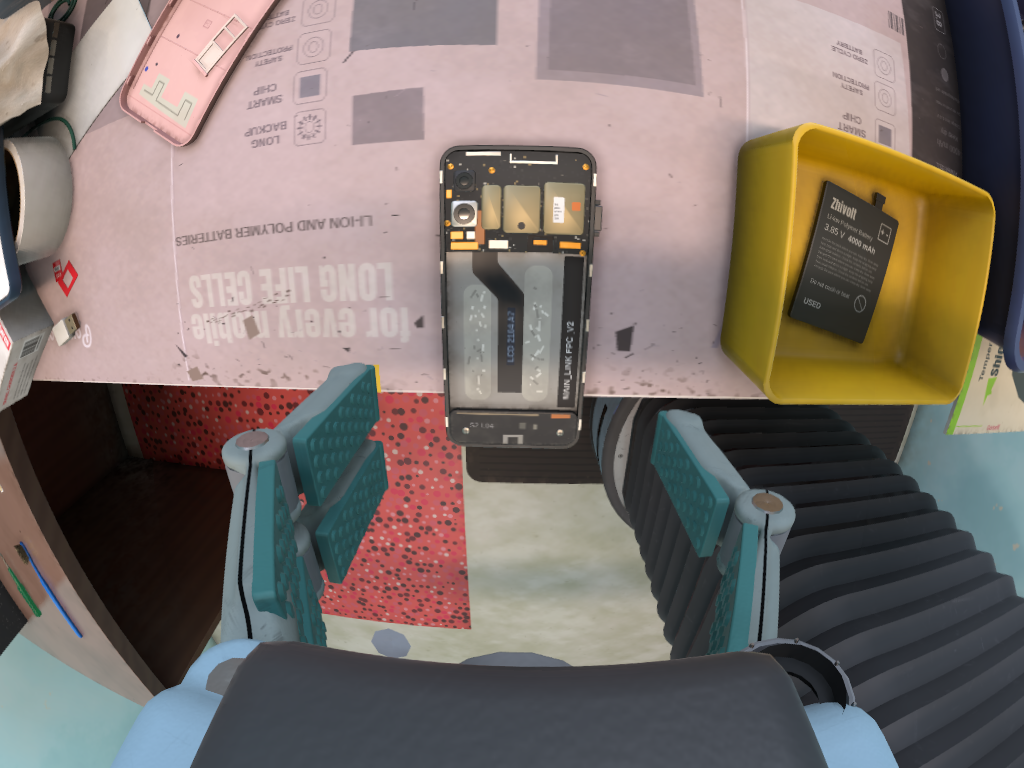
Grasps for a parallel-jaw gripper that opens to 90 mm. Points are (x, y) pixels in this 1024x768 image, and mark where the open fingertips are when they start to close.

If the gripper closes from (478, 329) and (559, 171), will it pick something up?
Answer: No

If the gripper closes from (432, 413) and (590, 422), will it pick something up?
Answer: No

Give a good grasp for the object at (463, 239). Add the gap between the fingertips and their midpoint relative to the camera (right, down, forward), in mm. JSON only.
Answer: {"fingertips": [[424, 303], [607, 306]], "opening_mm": 90, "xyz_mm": [2, -39, 223]}

